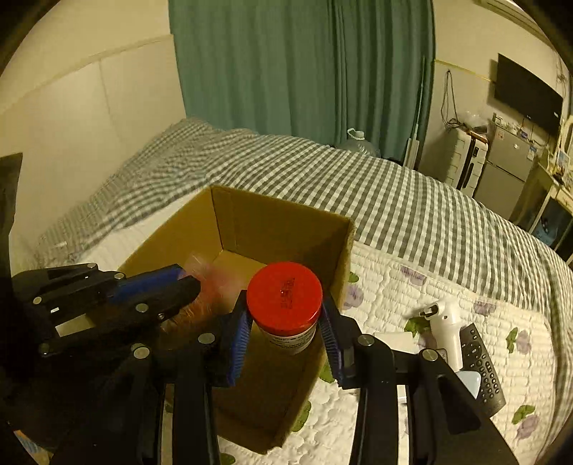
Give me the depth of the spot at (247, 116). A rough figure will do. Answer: 1.15 meters
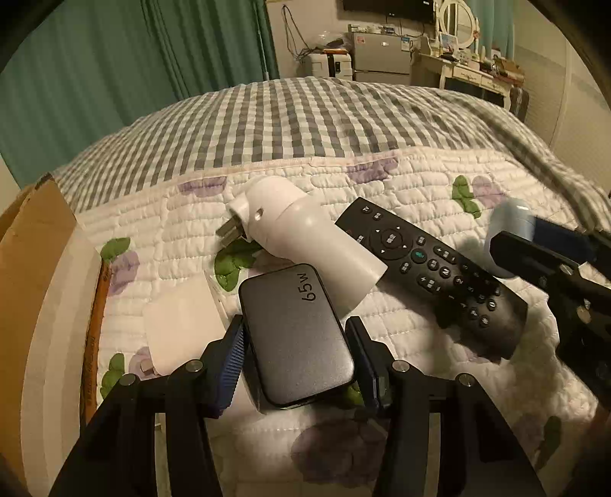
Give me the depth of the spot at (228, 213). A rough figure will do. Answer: 0.16 meters
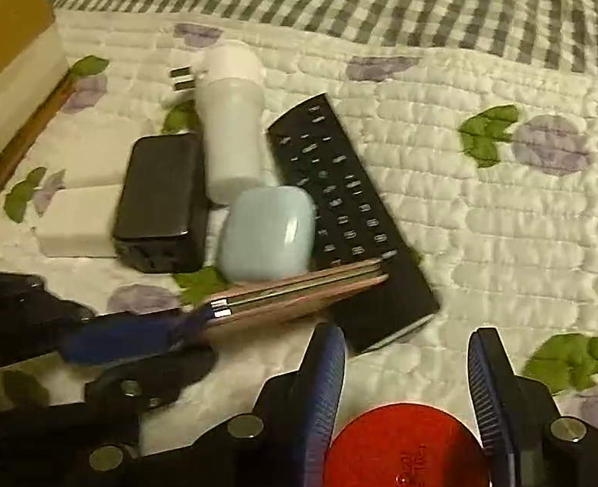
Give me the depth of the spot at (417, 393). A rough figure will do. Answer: 0.18 meters
